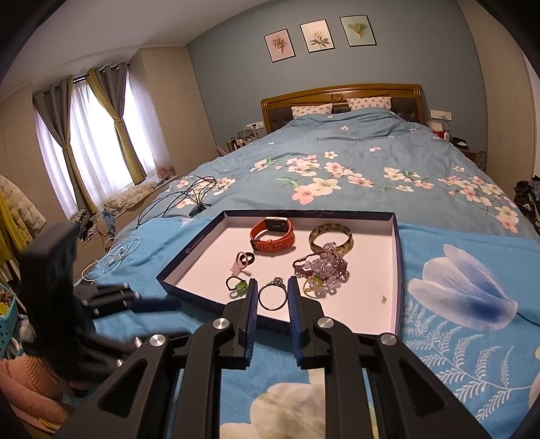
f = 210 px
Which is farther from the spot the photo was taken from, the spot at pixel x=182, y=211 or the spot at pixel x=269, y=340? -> the spot at pixel x=182, y=211
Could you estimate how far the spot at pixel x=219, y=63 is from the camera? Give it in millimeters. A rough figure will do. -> 1993 millimeters
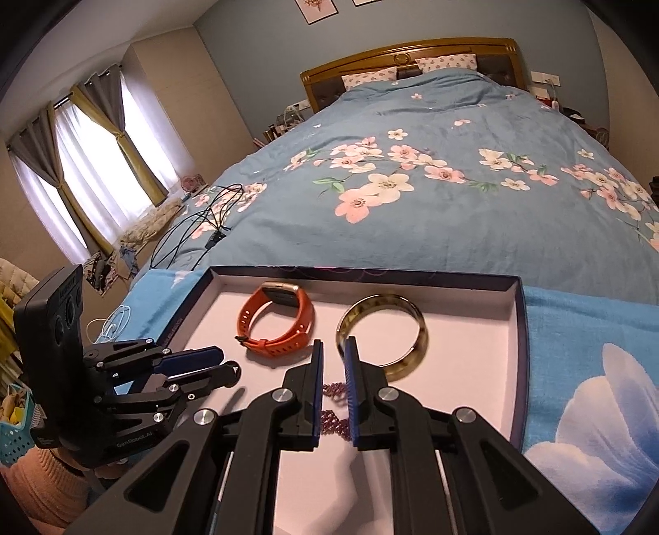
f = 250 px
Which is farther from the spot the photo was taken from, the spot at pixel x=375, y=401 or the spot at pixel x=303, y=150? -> the spot at pixel x=303, y=150
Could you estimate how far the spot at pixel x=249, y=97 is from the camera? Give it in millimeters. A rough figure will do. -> 2028 millimeters
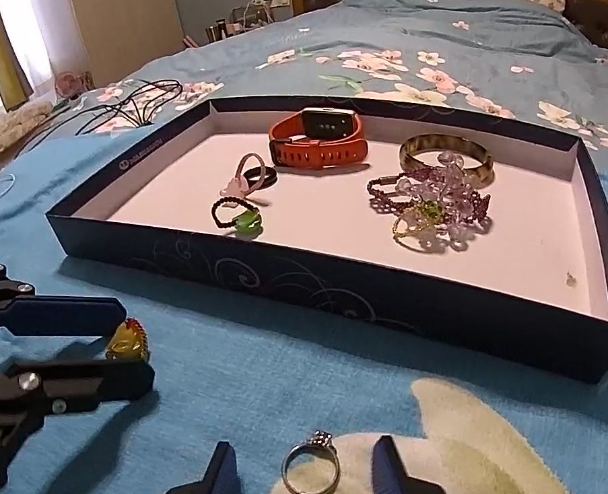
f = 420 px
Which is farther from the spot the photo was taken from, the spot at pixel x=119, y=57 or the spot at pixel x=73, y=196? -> the spot at pixel x=119, y=57
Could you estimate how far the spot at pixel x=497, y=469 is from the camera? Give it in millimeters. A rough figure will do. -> 105 millimeters
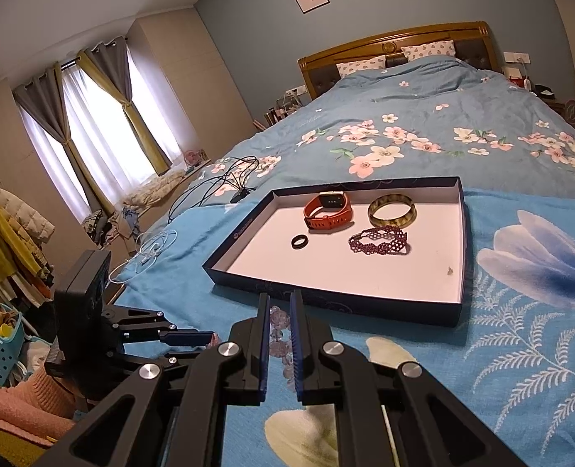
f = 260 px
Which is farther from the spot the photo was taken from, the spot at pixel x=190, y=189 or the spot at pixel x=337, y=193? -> the spot at pixel x=190, y=189
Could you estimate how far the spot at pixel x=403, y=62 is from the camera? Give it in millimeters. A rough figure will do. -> 1516 millimeters
